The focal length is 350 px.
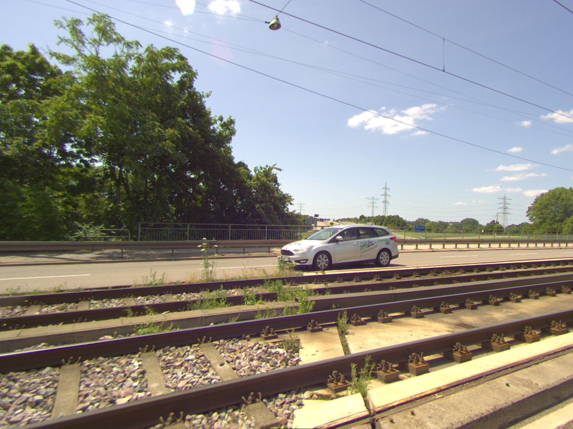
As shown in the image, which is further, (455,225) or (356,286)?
(455,225)

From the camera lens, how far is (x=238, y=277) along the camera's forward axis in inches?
331

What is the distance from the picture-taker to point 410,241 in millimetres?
13174

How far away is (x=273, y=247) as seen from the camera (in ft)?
64.1

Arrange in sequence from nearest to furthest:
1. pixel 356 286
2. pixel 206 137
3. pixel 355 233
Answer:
pixel 356 286
pixel 355 233
pixel 206 137

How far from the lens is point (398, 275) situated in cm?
957

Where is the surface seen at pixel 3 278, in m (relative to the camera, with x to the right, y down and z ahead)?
(-7.47, 1.62, 9.57)

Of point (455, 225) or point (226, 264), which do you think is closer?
point (226, 264)

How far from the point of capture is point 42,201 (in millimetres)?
16582

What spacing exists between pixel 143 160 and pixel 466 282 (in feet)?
49.6

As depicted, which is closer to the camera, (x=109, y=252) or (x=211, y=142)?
(x=109, y=252)

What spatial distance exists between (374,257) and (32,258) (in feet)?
41.1

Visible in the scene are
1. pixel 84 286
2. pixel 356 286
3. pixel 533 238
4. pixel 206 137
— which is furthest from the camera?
pixel 533 238

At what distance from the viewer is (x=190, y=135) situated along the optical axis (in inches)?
849

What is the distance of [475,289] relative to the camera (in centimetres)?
764

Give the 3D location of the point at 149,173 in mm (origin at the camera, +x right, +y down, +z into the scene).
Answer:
(-6715, -1923, 17550)

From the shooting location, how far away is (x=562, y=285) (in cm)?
798

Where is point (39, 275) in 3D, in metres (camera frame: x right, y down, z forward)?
(-6.95, 1.64, 10.18)

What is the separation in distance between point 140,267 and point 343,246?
22.4 feet

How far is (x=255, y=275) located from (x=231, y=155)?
17485 millimetres

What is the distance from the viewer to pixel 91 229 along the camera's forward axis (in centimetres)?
1747

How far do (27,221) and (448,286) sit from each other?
17326 mm

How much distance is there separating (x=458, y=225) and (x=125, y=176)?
26.2 metres
